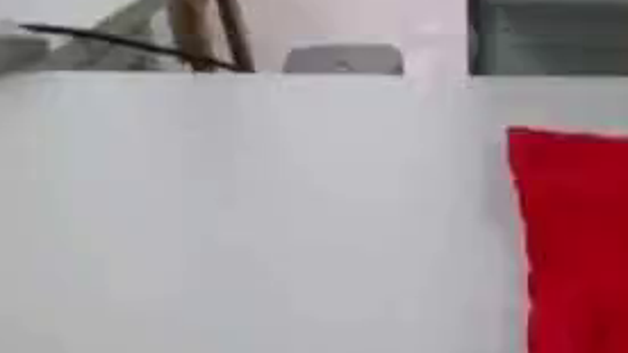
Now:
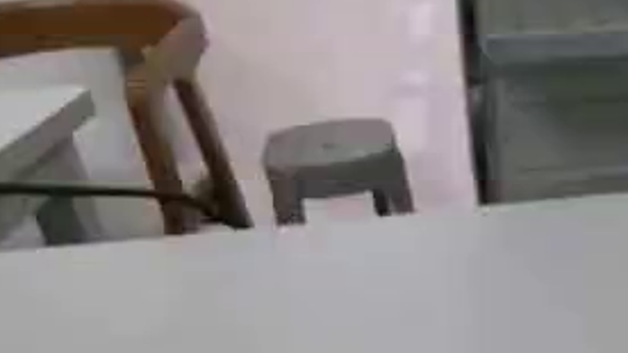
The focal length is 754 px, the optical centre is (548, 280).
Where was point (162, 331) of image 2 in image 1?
[251, 118]
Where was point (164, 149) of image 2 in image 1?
[204, 47]
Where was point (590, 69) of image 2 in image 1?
[581, 18]
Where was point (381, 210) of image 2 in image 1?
hidden
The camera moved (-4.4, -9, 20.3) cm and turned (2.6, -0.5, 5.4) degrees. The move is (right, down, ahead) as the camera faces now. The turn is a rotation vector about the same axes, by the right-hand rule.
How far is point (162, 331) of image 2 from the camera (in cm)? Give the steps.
Same point in image 1: (251, 118)
Lens distortion: small
With the camera's turn undone = (251, 118) rotated by (-2.6, 0.5, -5.4) degrees = (249, 182)
Parallax in y = 182 − 331 = -149 px
Pixels from centre = 182 − 280 = -98 px
Depth = (focal length × move down − pixels from centre × move ahead) / parallax = (754 × (-9) − (-98) × 20.3) / (-149) = (-6786 − (-1989.4)) / (-149) = -4796.6 / (-149) = 32.2 cm
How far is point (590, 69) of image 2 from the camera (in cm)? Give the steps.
Same point in image 1: (581, 18)
Lens distortion: small
With the camera's turn undone = (581, 18) rotated by (-2.6, 0.5, -5.4) degrees = (564, 53)
Parallax in x = 564 − 590 = -26 px
Pixels from centre = 564 − 548 = 16 px
Depth = (focal length × move right − pixels from centre × move ahead) / parallax = (754 × (-4.4) − 16 × 20.3) / (-26) = (-3317.6 − 324.8) / (-26) = -3642.4 / (-26) = 140.1 cm
